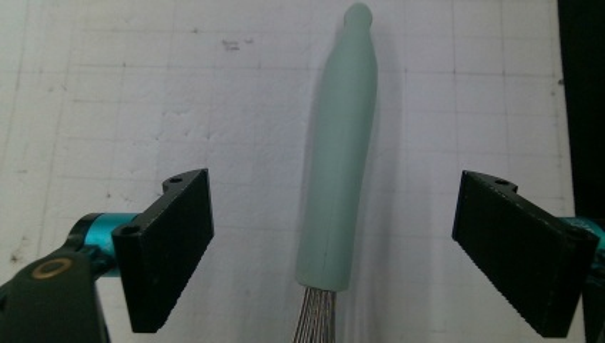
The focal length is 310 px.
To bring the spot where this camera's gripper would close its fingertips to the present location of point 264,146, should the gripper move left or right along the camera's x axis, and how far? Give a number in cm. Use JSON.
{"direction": "left", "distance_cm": 2.8}

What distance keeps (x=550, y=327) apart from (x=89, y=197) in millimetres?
180

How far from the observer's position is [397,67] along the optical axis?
15.3 cm

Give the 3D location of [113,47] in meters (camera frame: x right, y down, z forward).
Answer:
(-0.099, -0.065, 0.161)

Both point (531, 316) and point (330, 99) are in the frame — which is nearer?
point (531, 316)

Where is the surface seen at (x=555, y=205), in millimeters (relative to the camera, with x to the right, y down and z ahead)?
(116, 15, 141)

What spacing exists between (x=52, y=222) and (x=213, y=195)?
0.080m

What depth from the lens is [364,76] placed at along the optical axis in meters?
0.133

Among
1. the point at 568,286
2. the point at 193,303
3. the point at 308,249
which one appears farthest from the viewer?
the point at 193,303

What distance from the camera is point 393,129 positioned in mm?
149

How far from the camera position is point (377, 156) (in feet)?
0.484

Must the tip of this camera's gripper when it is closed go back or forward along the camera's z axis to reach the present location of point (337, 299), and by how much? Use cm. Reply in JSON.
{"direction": "forward", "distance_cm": 2.5}

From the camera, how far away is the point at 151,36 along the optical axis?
0.529 feet

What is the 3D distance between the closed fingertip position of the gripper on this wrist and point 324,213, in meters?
0.013

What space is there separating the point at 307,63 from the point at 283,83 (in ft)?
0.052

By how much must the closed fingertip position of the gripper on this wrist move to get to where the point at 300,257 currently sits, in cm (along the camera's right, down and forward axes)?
(-1.0, 2.7, 0.9)

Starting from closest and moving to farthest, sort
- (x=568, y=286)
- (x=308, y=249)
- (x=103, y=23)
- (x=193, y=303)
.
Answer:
(x=568, y=286) < (x=308, y=249) < (x=193, y=303) < (x=103, y=23)

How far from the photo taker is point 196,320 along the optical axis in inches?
5.52

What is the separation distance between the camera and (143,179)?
15.0 cm

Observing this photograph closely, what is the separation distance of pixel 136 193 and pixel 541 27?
0.216m

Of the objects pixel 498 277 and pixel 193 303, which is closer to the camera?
pixel 498 277

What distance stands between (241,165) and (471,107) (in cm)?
11.4

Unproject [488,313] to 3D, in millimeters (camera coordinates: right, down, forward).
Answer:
(82, 62, 135)

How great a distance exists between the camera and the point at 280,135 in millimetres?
151

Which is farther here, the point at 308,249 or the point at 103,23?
the point at 103,23

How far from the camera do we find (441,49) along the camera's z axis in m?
0.154

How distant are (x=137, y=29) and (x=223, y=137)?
0.077 metres
